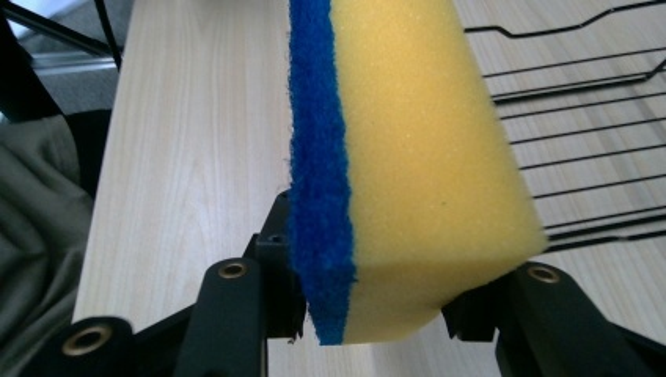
From where this photo was taken, how far away is pixel (498, 25)?
a) 16.1 centimeters
b) 4.8 centimeters
c) 29.5 centimeters
d) 8.8 centimeters
c
Which one's further back, pixel (225, 267) or pixel (522, 51)?
a) pixel (225, 267)
b) pixel (522, 51)
b
Is pixel (574, 228) farther from the camera than pixel (46, 236)?
a) No
b) Yes
a
I'd like the distance from the camera to pixel (203, 32).
a) 30.8 centimeters
b) 20.5 centimeters
a
Give me the depth of pixel (241, 189).
a) 51.6 centimeters
b) 23.5 centimeters
b
What's the 3D distance pixel (498, 25) to pixel (522, 51)?
a) 6.5 centimeters
b) 3.3 centimeters
b
How distant is pixel (225, 267) from pixel (203, 32)?
a) 14.6 centimeters
b) 29.8 centimeters
c) 61.0 centimeters
b
